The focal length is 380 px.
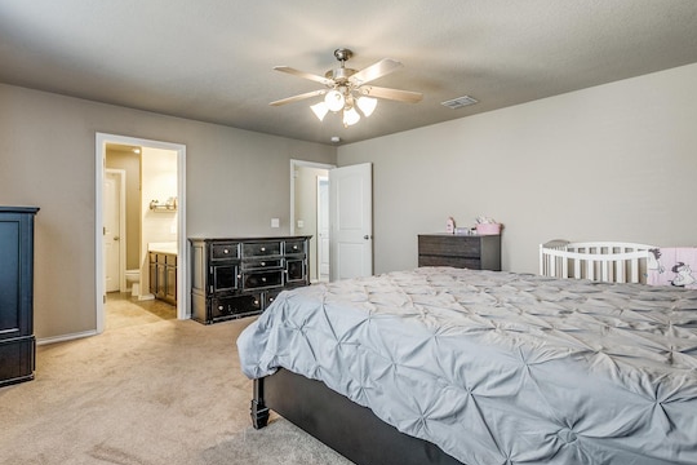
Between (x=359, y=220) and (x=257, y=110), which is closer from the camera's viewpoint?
(x=257, y=110)

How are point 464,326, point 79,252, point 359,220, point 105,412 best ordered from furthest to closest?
point 359,220
point 79,252
point 105,412
point 464,326

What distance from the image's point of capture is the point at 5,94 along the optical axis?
11.1 ft

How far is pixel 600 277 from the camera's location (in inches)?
144

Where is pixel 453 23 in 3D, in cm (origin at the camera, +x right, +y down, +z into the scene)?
(68, -136, 249)

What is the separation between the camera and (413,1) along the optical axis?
2225 mm

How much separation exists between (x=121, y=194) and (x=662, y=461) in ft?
22.8

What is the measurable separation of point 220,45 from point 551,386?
2813mm

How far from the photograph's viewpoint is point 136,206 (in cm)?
629

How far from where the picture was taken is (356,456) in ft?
5.72

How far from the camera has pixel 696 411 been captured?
38.3 inches

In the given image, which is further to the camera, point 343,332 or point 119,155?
point 119,155

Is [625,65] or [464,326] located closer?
[464,326]

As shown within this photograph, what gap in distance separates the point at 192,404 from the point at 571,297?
2326mm

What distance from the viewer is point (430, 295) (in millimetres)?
2098

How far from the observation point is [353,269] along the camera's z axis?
5940 millimetres

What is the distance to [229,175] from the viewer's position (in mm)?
5005

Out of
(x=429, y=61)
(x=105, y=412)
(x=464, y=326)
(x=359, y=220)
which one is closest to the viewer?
(x=464, y=326)

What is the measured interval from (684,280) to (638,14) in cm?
192

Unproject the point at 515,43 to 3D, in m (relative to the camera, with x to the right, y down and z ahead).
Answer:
(1.20, -1.36, 2.78)

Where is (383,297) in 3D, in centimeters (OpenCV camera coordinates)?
(18, 33, 200)

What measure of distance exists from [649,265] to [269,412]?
3.09m

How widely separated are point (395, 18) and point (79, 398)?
127 inches
